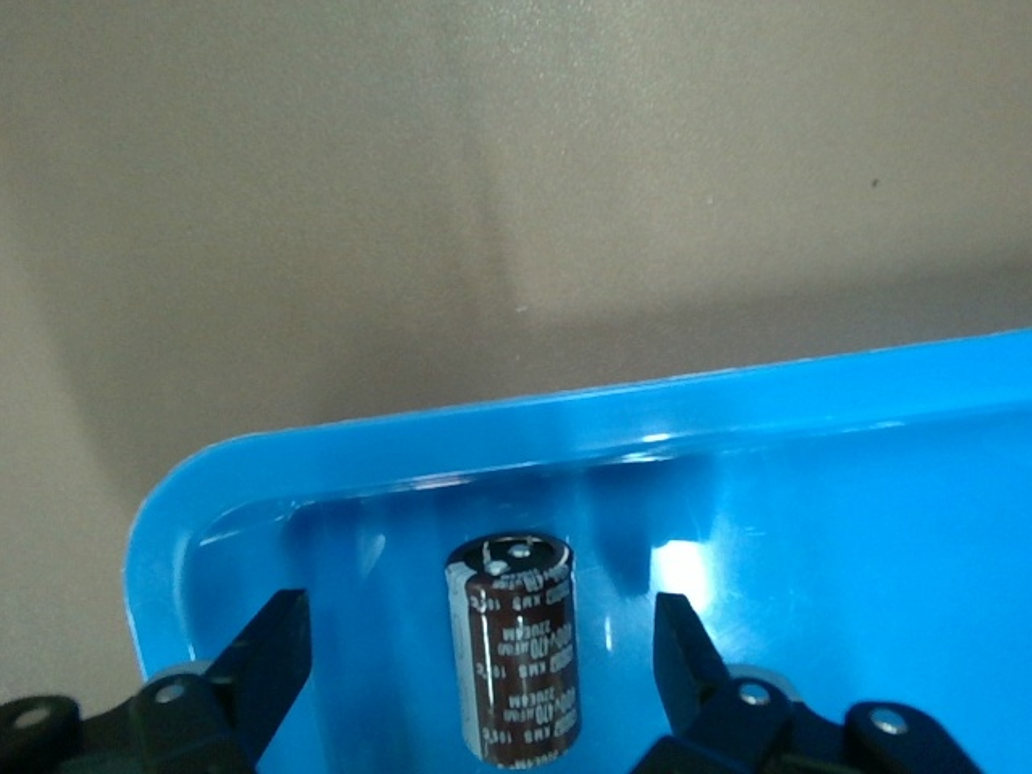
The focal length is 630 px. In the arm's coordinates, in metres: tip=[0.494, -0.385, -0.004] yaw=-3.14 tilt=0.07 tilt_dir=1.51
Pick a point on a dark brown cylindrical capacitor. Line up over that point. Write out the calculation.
Dark brown cylindrical capacitor: pixel (510, 581)
Spot straight below the gripper: (481, 630)
Error right in the image ~ 0.008 m
Error up in the image ~ 0.026 m
Image right, in the arm's axes = (cos(yaw), sin(yaw)) = (cos(-3.14), sin(-3.14)) = (-1.000, -0.002)
Image up, in the arm's axes = (-sin(yaw), cos(yaw)) = (0.002, -1.000)
Move = error right * image right + error up * image up = 0.008 * (-1.000, -0.002) + 0.026 * (0.002, -1.000) = (-0.008, -0.026) m
New position = tip + move = (0.494, -0.385) + (-0.008, -0.026) = (0.486, -0.411) m
Distance to move = sqrt((-0.008)**2 + (-0.026)**2) = 0.027 m
Lined up before moving (within 0.02 m)? 0.027 >= 0.02, so no
